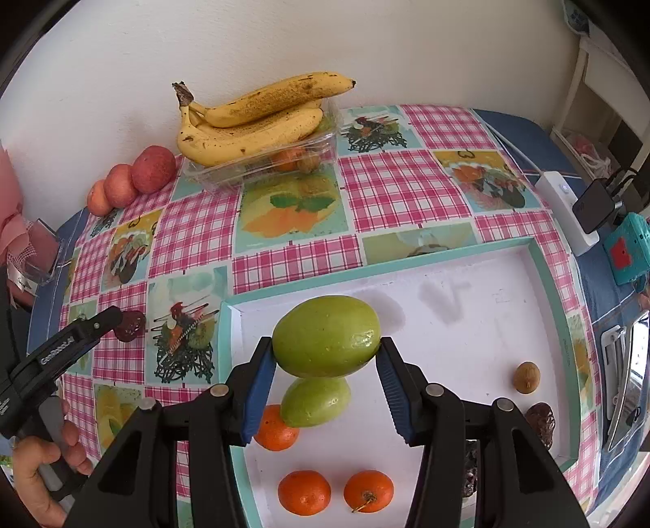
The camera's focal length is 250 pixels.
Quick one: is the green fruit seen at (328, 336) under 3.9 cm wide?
No.

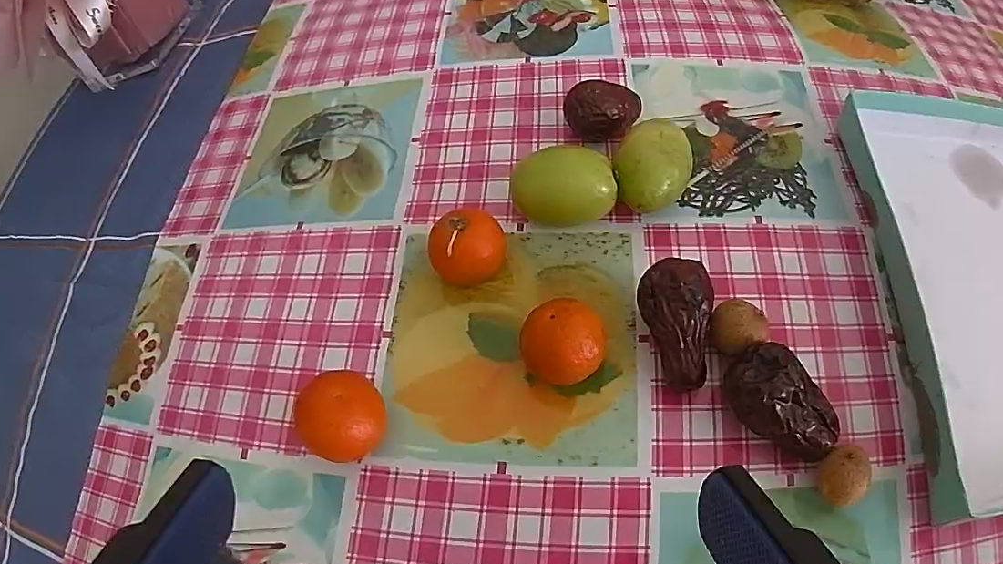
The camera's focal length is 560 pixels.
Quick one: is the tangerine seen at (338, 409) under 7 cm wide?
Yes.

